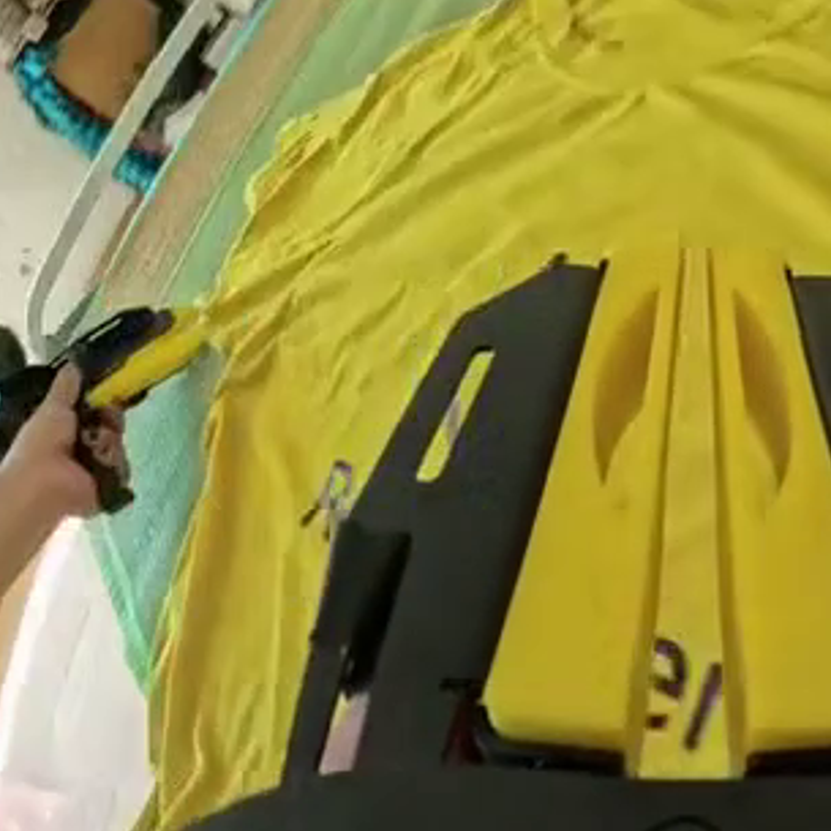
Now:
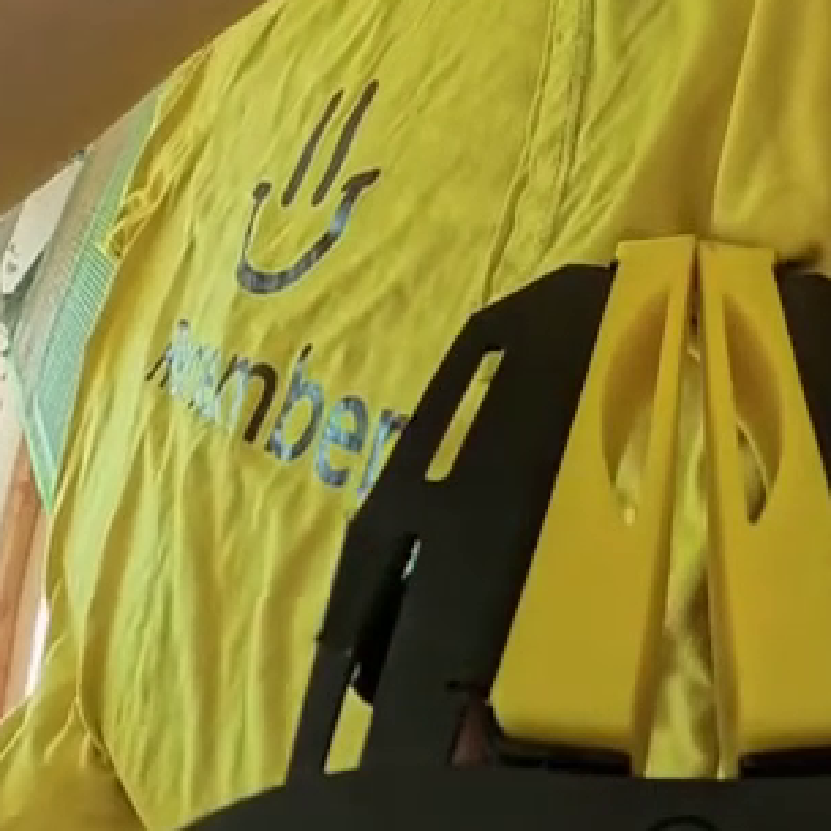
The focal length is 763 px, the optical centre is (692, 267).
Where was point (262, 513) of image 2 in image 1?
hidden
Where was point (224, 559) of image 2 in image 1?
hidden
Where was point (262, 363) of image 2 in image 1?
hidden
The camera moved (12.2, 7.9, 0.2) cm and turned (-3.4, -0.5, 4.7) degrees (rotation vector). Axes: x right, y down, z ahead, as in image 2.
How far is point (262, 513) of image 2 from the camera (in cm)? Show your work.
Same point in image 1: hidden, so can't triangulate
Estimated depth: about 25.6 cm
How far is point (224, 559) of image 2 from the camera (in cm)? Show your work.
Same point in image 1: hidden, so can't triangulate
Estimated depth: about 25.8 cm
